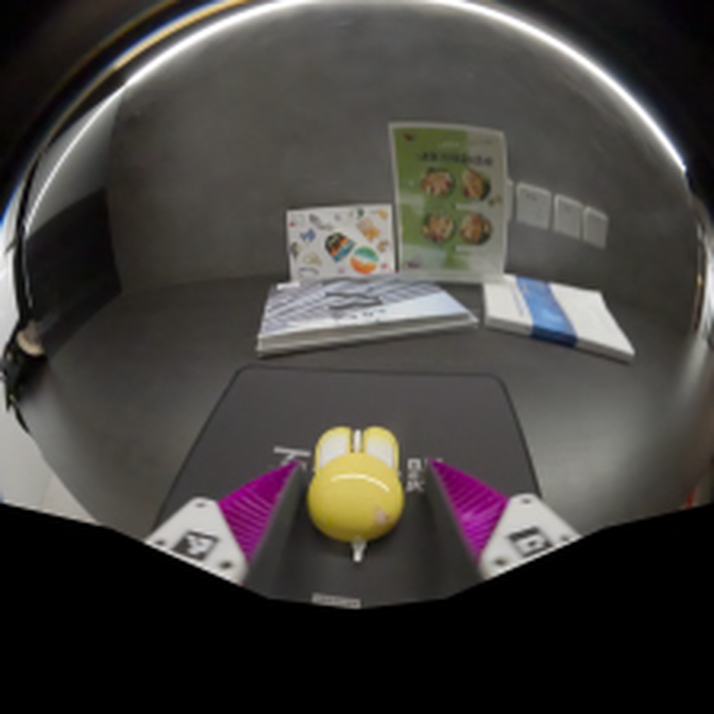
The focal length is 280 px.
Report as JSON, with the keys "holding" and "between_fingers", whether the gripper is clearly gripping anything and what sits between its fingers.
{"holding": false, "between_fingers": "yellow mouse"}
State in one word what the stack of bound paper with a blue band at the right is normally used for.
Reading
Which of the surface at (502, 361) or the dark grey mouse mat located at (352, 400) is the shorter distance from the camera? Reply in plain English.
The dark grey mouse mat located at (352, 400) is closest.
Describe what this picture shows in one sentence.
A gripper with purple fingers is positioned around a yellow and white computer mouse on a dark mat, with books or booklets and two upright printed cards behind it on a dark table.
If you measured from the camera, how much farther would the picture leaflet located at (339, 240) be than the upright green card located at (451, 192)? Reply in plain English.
Roughly 10.8 centimeters.
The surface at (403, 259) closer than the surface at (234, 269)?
Yes.
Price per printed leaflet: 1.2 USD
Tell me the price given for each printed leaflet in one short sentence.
Each printed leaflet costs 1.2 USD.
